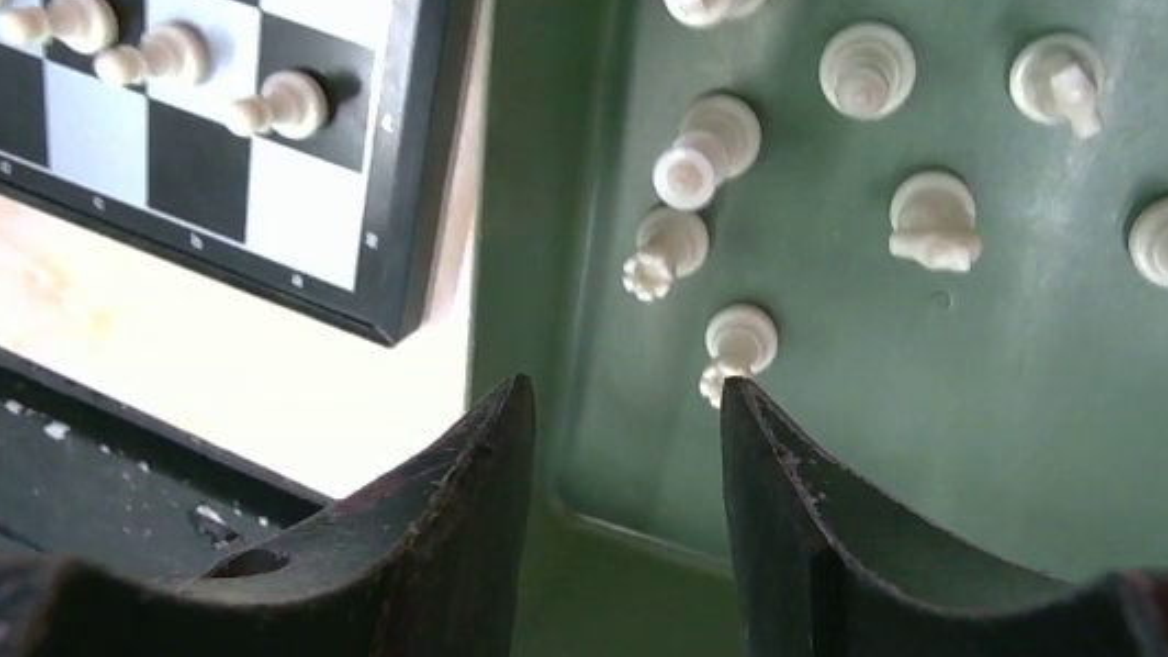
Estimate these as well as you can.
### Imagine wiping the image blank with a sideways stroke beginning at the right border. Does the white pawn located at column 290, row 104 vanish ahead of the centre point?
no

### Which vertical line of a 3x3 composition grid lies closer to the white pawn: right or left?
left

